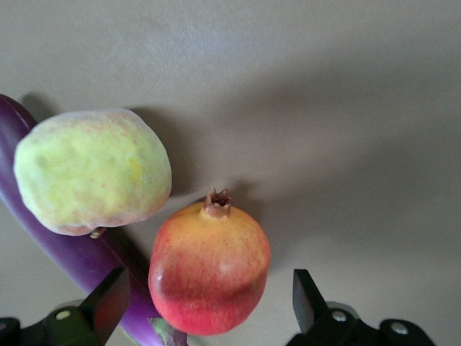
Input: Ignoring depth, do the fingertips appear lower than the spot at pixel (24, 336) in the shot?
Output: No
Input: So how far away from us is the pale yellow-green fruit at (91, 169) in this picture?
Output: About 13.2cm
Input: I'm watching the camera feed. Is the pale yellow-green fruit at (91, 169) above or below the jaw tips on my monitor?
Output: Above
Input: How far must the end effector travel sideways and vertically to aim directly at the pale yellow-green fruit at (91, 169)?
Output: Left: 5.6cm and up: 6.5cm
